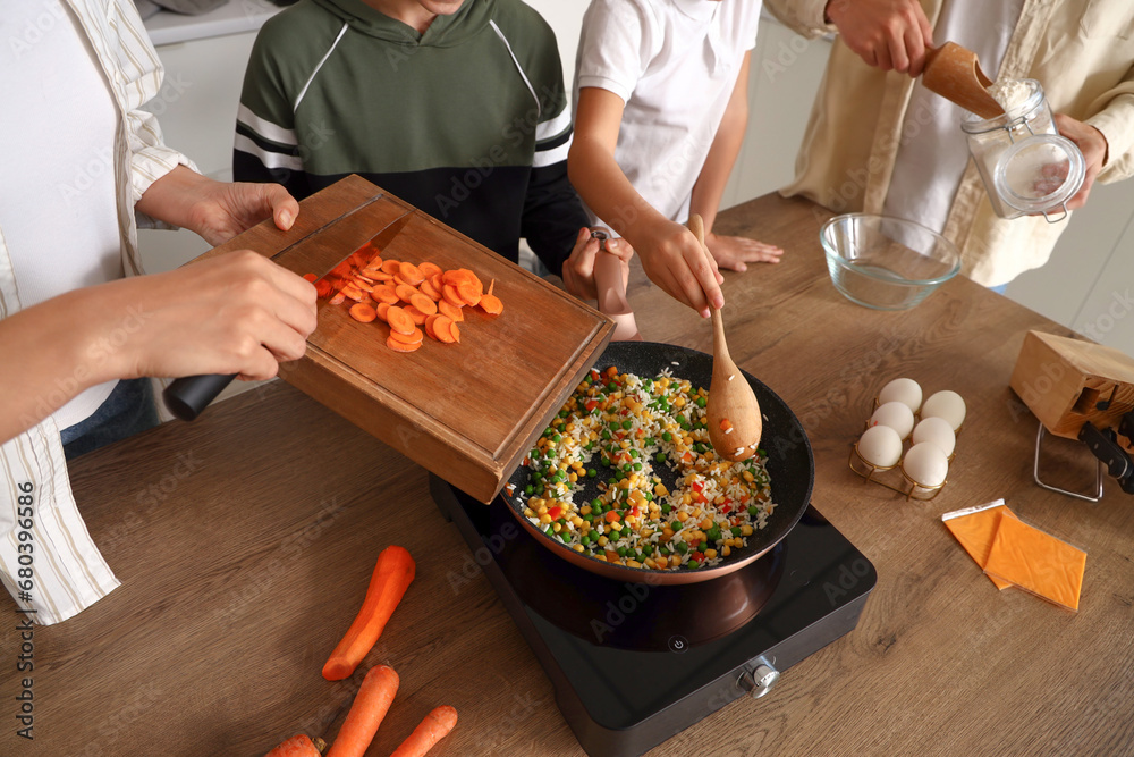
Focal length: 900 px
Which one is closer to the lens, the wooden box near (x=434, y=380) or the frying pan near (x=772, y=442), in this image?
The wooden box
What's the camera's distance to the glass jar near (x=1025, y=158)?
About 94.4 centimeters
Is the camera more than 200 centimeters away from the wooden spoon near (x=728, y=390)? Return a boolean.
False
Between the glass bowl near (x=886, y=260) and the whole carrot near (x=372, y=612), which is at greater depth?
The glass bowl
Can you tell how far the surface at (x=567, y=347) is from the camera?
About 80.5 centimeters
